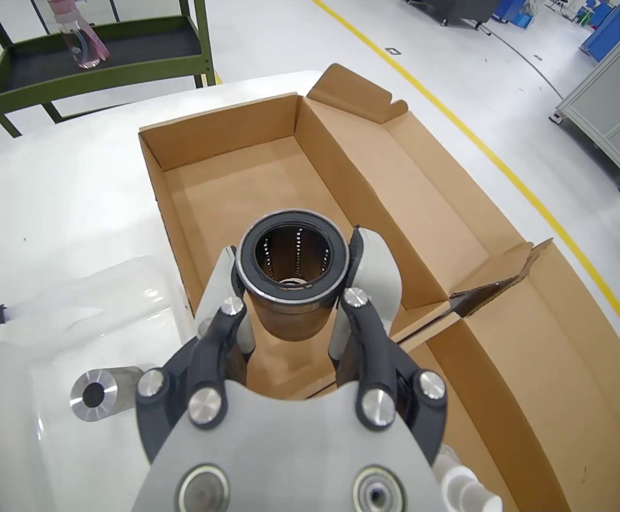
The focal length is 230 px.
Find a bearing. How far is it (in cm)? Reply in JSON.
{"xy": [290, 312], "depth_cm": 10.3}
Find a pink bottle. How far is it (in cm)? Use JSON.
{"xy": [79, 39], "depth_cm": 64.8}
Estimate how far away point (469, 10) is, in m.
2.264
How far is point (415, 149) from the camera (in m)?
0.407
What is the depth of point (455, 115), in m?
1.529
